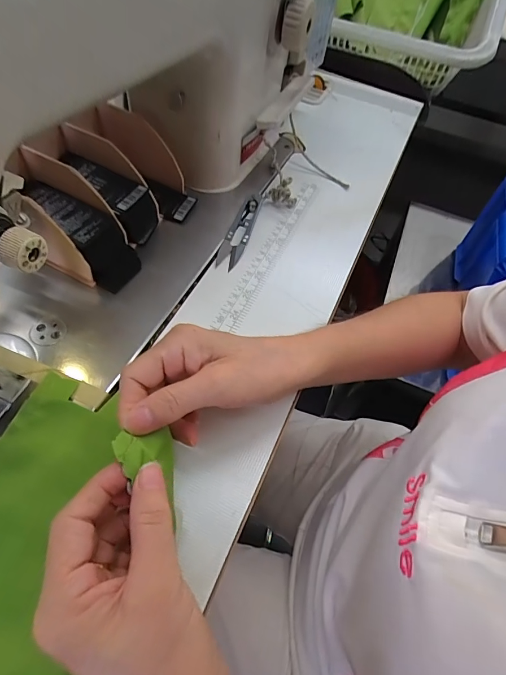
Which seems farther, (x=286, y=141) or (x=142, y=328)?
(x=286, y=141)

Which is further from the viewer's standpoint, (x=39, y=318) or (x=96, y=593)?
(x=39, y=318)

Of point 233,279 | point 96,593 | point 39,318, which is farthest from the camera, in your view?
point 233,279

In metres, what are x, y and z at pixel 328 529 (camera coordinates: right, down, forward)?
(0.064, 0.161, 0.328)

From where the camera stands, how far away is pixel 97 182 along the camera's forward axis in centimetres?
34.9

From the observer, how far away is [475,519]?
0.203m

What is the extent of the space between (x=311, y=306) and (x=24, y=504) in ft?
0.842

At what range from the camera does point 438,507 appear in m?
0.207

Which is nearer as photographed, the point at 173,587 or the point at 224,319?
the point at 173,587

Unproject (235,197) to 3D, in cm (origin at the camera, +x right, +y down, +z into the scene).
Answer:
(-1.9, -15.3, 42.7)

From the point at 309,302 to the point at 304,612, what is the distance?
0.863ft

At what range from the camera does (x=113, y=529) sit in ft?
0.692

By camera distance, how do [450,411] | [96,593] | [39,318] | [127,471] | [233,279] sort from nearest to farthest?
[96,593] < [127,471] < [450,411] < [39,318] < [233,279]

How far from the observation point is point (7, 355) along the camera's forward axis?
28.8 centimetres

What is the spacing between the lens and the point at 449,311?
1.107 feet

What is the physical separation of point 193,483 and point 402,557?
0.426ft

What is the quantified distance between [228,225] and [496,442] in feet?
0.966

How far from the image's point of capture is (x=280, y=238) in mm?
390

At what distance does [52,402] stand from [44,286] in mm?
108

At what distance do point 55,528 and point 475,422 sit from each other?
8.58 inches

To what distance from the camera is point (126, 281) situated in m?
0.337

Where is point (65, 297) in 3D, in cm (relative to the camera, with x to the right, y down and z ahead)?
(-15.5, -3.3, 32.3)

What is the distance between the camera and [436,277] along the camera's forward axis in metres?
0.777
